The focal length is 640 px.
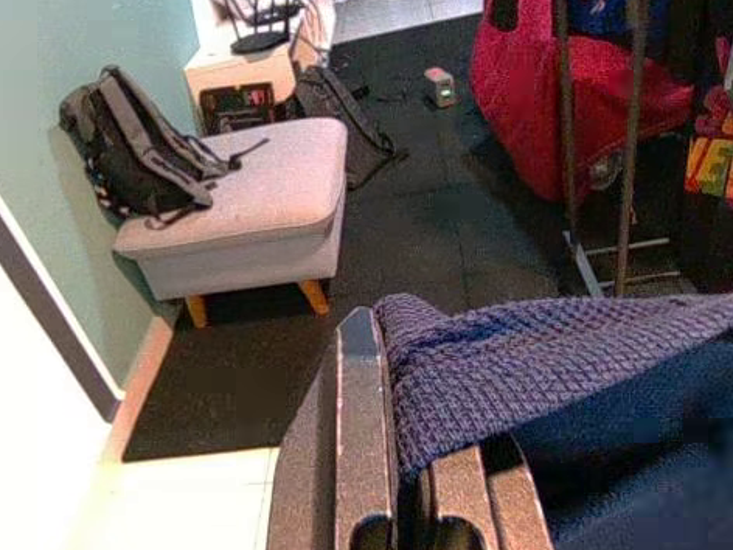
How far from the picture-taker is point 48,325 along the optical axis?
109.0 centimetres

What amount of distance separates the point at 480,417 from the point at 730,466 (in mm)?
48

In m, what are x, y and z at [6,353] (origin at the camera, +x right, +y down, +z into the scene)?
(-0.573, 0.125, 0.987)

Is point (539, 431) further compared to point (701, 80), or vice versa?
point (701, 80)

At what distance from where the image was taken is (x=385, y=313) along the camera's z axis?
0.316ft

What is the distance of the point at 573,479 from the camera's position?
9.4 centimetres

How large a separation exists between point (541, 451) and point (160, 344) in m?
1.443

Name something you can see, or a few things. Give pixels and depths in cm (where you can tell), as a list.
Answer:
- grey ottoman (246,205)
- black backpack (135,157): 123.7 cm

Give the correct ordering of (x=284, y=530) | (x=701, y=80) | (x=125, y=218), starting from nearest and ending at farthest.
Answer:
(x=284, y=530) → (x=701, y=80) → (x=125, y=218)

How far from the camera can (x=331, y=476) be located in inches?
2.58

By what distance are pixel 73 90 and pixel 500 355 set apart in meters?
1.375

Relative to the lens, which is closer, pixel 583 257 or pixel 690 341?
pixel 690 341

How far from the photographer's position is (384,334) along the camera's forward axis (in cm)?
8.7

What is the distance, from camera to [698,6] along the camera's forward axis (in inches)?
35.58

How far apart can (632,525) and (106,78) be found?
4.363 ft

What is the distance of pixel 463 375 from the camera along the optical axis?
76 millimetres

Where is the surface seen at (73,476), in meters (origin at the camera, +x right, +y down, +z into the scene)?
(-0.513, 0.352, 1.100)

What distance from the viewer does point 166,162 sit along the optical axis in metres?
1.303
